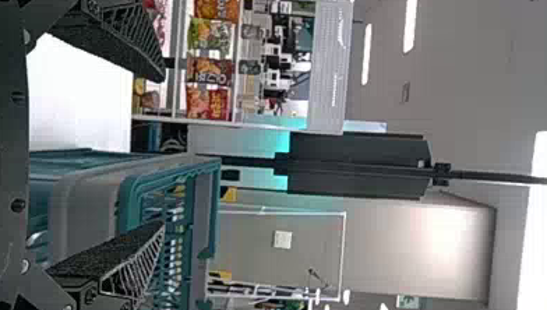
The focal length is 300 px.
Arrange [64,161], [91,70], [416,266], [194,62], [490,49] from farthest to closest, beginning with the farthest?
[490,49] → [416,266] → [194,62] → [91,70] → [64,161]

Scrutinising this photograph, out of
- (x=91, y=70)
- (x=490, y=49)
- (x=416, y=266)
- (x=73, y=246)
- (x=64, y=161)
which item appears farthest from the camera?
(x=490, y=49)

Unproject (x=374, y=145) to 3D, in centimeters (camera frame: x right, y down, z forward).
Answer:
(51.5, -4.6, 152.2)

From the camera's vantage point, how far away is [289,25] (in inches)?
232.87

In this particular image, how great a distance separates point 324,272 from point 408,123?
7.724 feet

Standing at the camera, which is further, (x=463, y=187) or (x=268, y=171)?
(x=463, y=187)

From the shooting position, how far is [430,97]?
3.315 m

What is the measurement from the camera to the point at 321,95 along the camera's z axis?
5.195ft

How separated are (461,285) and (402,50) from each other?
123.44 inches

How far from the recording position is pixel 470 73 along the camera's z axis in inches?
105.82

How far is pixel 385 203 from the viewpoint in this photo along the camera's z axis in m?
2.199

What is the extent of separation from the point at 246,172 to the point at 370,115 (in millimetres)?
3252

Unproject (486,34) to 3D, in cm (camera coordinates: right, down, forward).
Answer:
(186.7, -106.0, 255.8)

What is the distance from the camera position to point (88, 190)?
0.237m

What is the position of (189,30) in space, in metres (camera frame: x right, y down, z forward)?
(-0.411, -0.610, 1.473)

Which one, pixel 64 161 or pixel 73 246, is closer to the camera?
pixel 73 246

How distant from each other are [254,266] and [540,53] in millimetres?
2521

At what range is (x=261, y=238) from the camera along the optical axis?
227.7 cm

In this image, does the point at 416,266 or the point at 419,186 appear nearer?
the point at 419,186

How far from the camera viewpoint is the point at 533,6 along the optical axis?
211.8 cm

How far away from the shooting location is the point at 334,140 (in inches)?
61.05

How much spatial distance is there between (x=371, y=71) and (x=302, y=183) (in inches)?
163.82

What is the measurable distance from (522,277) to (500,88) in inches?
55.21
